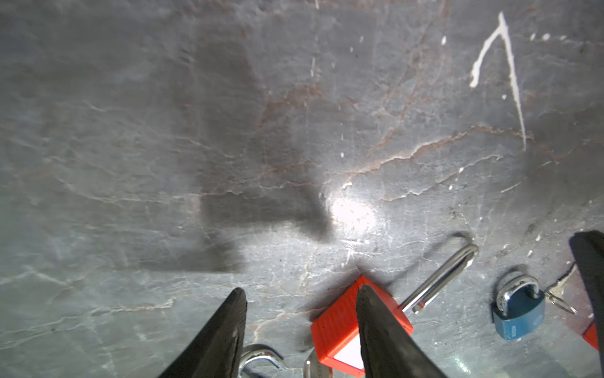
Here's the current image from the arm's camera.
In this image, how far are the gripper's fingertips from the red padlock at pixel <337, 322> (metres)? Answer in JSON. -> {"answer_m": 0.043}
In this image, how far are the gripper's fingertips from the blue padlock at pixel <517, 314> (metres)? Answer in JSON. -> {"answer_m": 0.187}
